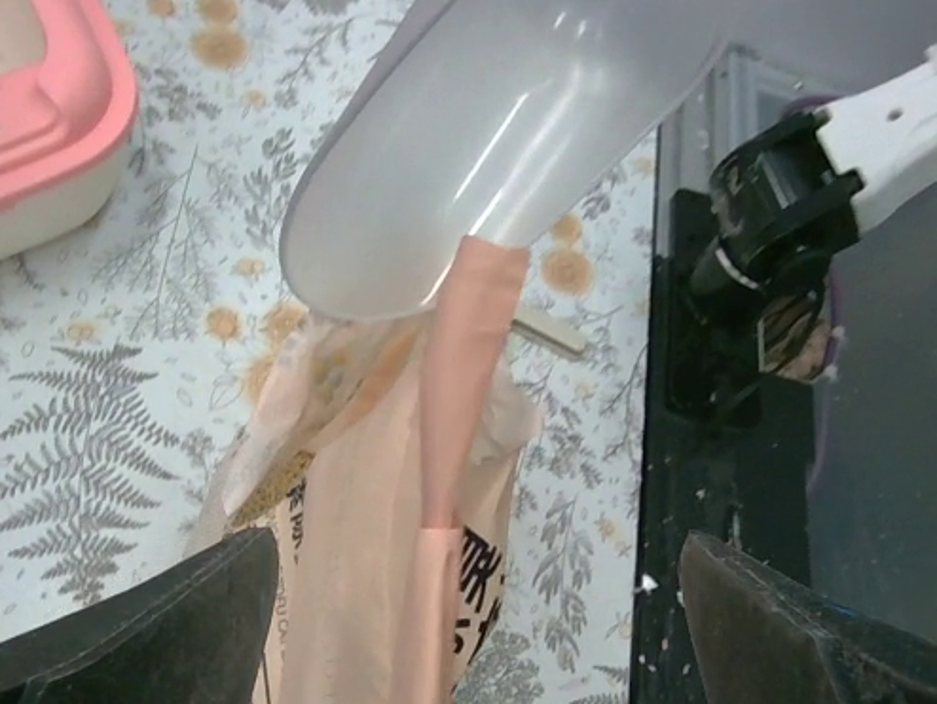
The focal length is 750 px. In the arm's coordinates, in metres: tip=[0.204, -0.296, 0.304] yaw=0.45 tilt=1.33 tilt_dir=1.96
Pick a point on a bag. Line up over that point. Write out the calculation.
Bag: pixel (414, 520)
Spot straight below the gripper: (466, 570)
Error right in the picture ≈ -0.011 m
Error up in the picture ≈ 0.012 m
Picture right, in the arm's axes = (cos(yaw), sin(yaw)) = (cos(0.45), sin(0.45)) = (0.900, 0.435)
Picture up, in the arm's axes = (-sin(yaw), cos(yaw)) = (-0.435, 0.900)
Move = error right * picture right + error up * picture up = -0.011 * (0.900, 0.435) + 0.012 * (-0.435, 0.900) = (-0.015, 0.006) m
Target = tip + move = (0.204, -0.296) + (-0.015, 0.006) = (0.189, -0.290) m
Distance to move = sqrt((-0.015)^2 + 0.006^2) = 0.016 m
Lined up already (within 0.02 m)? 0.016 < 0.02, so yes
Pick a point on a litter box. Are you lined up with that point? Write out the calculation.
Litter box: pixel (14, 90)
Spot straight below the gripper: (466, 570)
Error right in the picture ≈ -0.210 m
Error up in the picture ≈ 0.289 m
Picture right, in the arm's axes = (cos(yaw), sin(yaw)) = (cos(0.45), sin(0.45)) = (0.900, 0.435)
Picture up, in the arm's axes = (-sin(yaw), cos(yaw)) = (-0.435, 0.900)
Move = error right * picture right + error up * picture up = -0.210 * (0.900, 0.435) + 0.289 * (-0.435, 0.900) = (-0.315, 0.169) m
Target = tip + move = (0.204, -0.296) + (-0.315, 0.169) = (-0.111, -0.127) m
Distance to move = sqrt((-0.315)^2 + 0.169^2) = 0.357 m
Lined up (within 0.02 m)? 0.357 >= 0.02, so no
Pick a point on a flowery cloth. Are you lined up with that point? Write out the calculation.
Flowery cloth: pixel (76, 380)
Spot straight below the gripper: (466, 570)
Error right in the picture ≈ -0.178 m
Error up in the picture ≈ 0.178 m
Picture right, in the arm's axes = (cos(yaw), sin(yaw)) = (cos(0.45), sin(0.45)) = (0.900, 0.435)
Picture up, in the arm's axes = (-sin(yaw), cos(yaw)) = (-0.435, 0.900)
Move = error right * picture right + error up * picture up = -0.178 * (0.900, 0.435) + 0.178 * (-0.435, 0.900) = (-0.238, 0.083) m
Target = tip + move = (0.204, -0.296) + (-0.238, 0.083) = (-0.034, -0.213) m
Distance to move = sqrt((-0.238)^2 + 0.083^2) = 0.252 m
Lined up (within 0.02 m)? 0.252 >= 0.02, so no
